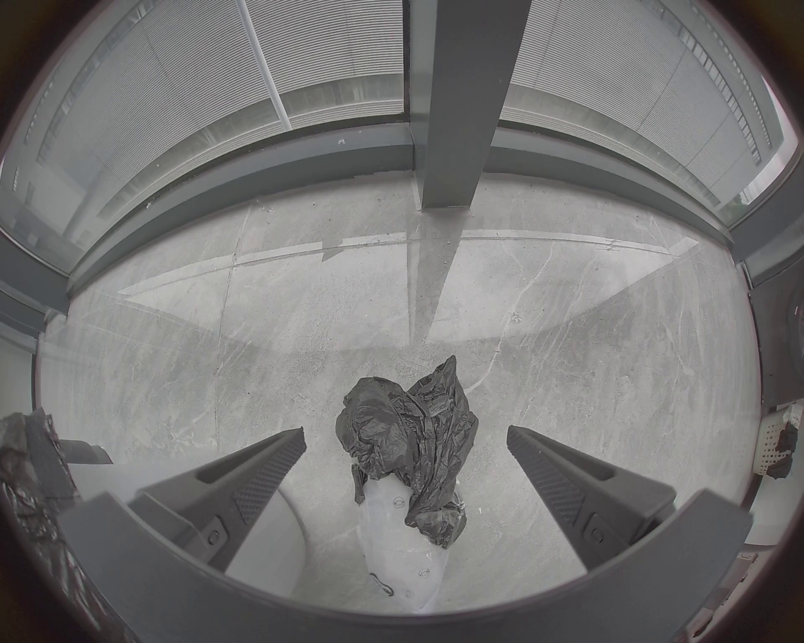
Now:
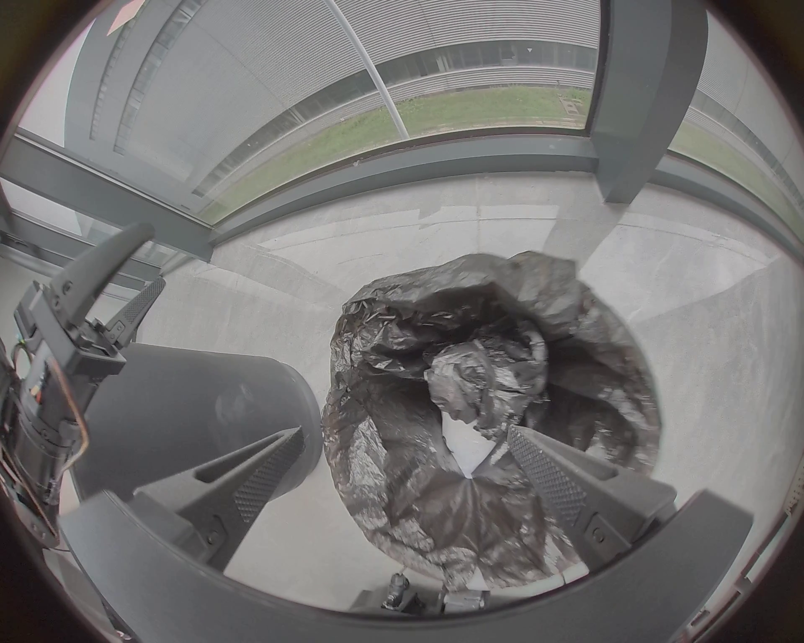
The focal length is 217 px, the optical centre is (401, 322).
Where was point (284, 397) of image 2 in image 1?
out of view
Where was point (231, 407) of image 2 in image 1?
out of view
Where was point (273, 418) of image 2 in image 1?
out of view
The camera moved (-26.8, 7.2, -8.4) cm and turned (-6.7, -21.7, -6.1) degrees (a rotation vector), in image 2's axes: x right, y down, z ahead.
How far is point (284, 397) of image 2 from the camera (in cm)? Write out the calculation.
Same point in image 1: out of view, so can't triangulate
Depth: about 36.7 cm
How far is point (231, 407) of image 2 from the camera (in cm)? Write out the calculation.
Same point in image 1: out of view, so can't triangulate
Depth: about 26.0 cm
